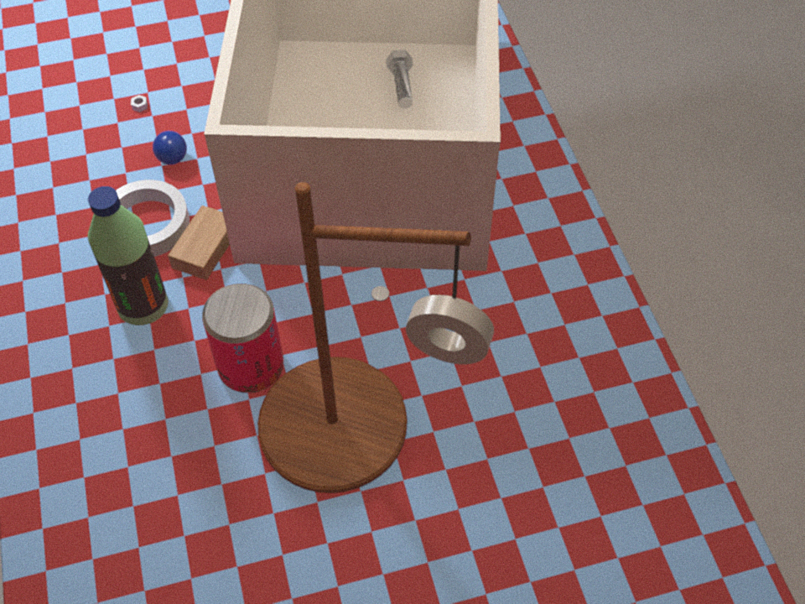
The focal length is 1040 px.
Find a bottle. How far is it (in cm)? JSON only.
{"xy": [126, 259], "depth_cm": 108.6}
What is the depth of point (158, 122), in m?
1.37
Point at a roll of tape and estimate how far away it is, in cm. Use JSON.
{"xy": [453, 318], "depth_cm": 83.3}
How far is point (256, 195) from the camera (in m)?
1.13
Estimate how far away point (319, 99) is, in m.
1.39
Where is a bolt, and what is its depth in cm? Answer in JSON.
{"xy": [400, 73], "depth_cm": 137.8}
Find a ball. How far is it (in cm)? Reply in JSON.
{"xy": [169, 148], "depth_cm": 129.1}
